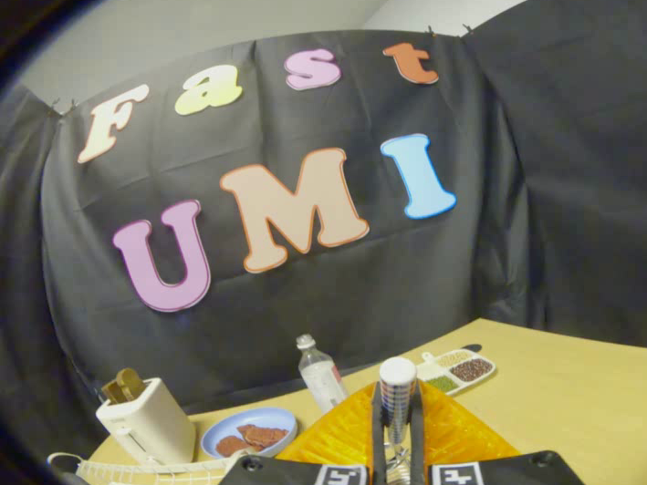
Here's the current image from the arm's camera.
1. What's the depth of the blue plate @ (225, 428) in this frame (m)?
0.479
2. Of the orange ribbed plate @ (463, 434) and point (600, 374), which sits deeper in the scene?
point (600, 374)
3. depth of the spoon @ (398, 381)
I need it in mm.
87
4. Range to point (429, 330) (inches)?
31.2
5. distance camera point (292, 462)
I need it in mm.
64
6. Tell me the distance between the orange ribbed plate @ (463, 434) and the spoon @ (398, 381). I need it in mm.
34
